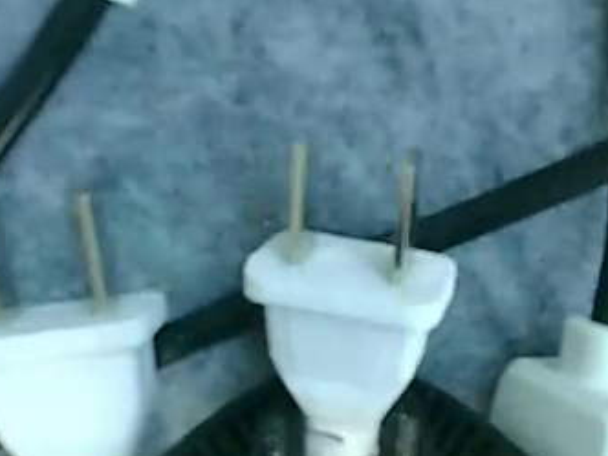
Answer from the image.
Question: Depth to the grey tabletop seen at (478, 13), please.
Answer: roughly 0.110m

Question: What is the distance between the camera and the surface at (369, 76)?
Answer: roughly 0.114m

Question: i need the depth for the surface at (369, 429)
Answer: roughly 0.108m

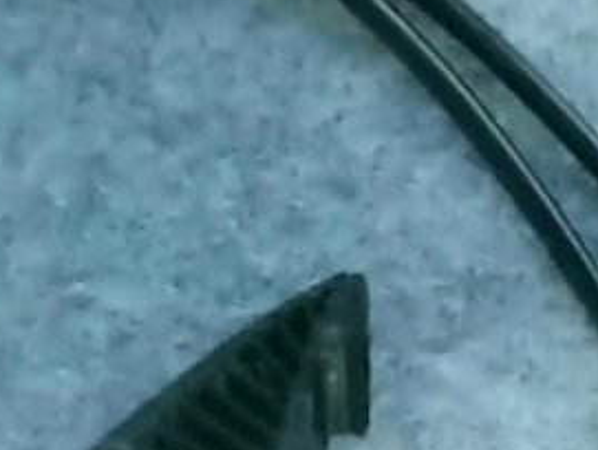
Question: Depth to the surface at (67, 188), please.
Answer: roughly 0.129m

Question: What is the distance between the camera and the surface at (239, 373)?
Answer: roughly 0.105m

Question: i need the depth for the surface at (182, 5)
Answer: roughly 0.124m

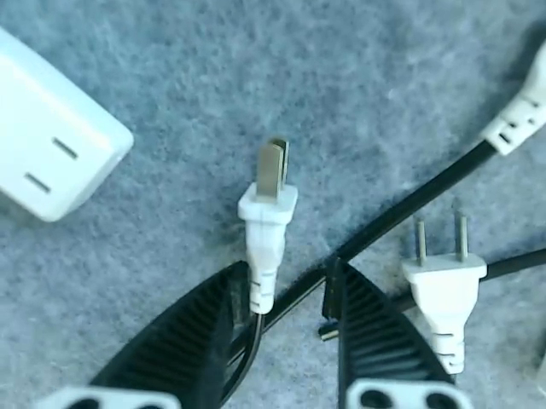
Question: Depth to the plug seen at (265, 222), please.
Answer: roughly 0.105m

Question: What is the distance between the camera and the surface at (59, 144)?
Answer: roughly 0.094m

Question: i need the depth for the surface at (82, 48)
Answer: roughly 0.105m

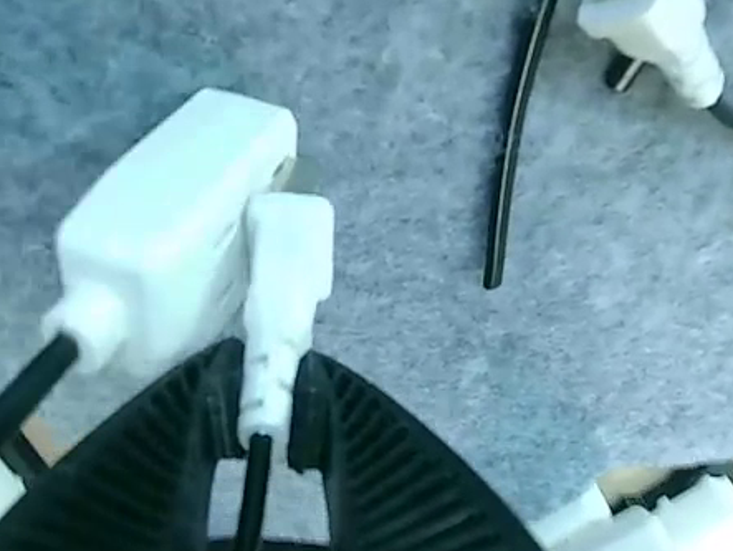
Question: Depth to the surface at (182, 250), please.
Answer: roughly 0.113m

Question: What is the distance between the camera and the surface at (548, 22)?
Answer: roughly 0.137m

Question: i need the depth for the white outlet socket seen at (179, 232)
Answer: roughly 0.113m

